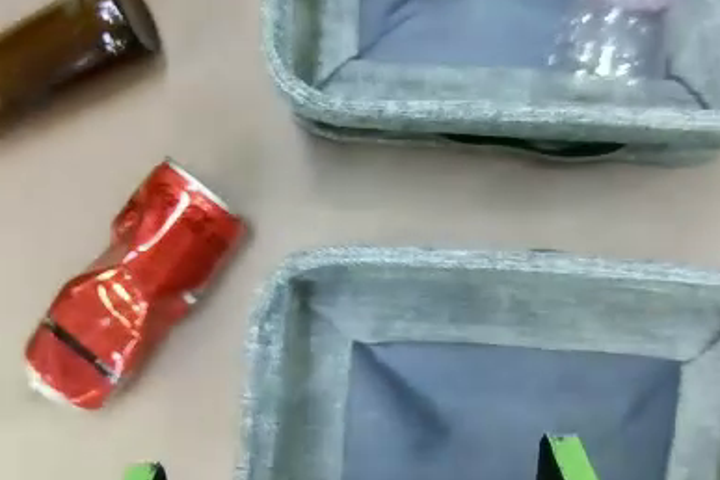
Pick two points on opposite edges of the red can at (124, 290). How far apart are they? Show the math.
Actual size ≈ 4.8 cm
Edges: (91, 265), (171, 326)
Size in pixels = √((171 − 91)² + (326 − 265)²) = 101 px
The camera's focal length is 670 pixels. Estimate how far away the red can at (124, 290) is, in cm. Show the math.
Depth = focal length × actual size ÷ size in pixels = 670 × 4.8 ÷ 101 = 31.8 cm
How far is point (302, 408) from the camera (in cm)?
31.5
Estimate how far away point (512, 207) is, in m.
0.304
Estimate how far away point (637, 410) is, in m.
0.286
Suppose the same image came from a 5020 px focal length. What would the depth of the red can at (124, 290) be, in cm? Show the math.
Depth = focal length × actual size ÷ size in pixels = 5020 × 4.8 ÷ 101 = 238.6 cm
